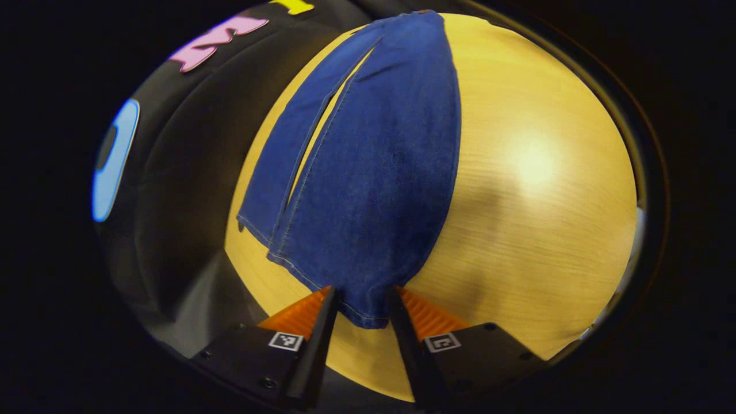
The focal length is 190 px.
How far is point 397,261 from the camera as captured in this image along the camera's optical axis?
14.2cm

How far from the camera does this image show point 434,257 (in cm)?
13.1

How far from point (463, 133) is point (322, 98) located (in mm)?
242

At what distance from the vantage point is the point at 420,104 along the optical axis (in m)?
0.15

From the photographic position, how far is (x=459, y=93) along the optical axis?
0.433 feet

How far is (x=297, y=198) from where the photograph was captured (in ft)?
0.73

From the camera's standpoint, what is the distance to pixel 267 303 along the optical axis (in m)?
0.26

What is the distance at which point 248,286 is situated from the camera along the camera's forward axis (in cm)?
30.3

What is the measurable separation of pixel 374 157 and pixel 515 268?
16.0 centimetres

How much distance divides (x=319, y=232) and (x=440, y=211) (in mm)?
127

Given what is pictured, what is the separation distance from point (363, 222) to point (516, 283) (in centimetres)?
14.0

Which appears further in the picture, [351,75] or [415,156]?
[351,75]

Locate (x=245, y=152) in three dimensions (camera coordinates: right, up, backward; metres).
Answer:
(-0.381, 0.200, -0.438)

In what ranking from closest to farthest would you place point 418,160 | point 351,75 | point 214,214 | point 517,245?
point 517,245, point 418,160, point 351,75, point 214,214

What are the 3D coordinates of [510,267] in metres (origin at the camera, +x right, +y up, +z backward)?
(0.096, -0.045, -0.097)

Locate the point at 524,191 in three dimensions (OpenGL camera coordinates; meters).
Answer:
(0.109, 0.016, -0.099)

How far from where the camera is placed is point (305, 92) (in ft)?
0.96

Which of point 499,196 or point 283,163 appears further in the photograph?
point 283,163

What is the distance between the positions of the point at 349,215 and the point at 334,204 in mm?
26

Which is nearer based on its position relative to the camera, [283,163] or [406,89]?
[406,89]

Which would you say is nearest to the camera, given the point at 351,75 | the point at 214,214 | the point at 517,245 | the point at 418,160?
the point at 517,245

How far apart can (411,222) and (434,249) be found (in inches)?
1.15

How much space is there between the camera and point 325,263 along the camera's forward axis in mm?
183
